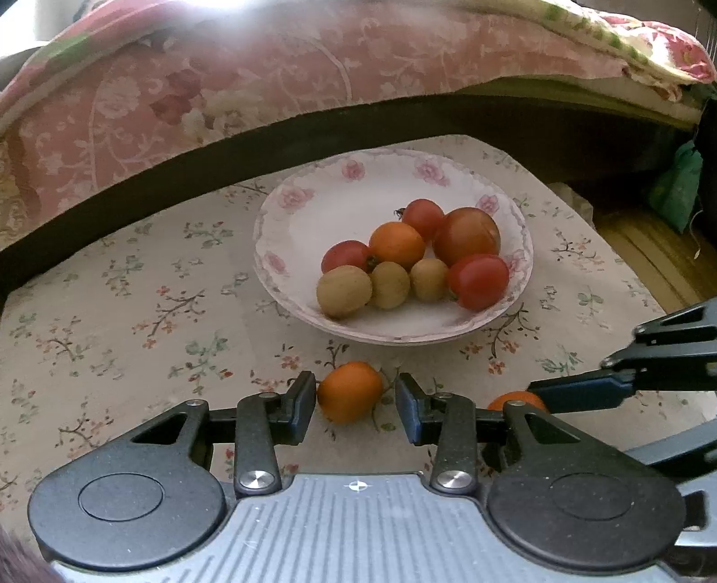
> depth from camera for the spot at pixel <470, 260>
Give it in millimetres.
171 millimetres
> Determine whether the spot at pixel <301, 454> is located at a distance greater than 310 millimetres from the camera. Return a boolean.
false
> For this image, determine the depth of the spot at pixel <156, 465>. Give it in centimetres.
5.9 centimetres
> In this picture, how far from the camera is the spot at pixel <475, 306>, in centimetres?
17.1 centimetres
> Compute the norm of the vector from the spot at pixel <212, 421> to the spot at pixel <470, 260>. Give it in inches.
5.7 inches
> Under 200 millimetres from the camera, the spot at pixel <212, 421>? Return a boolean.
true
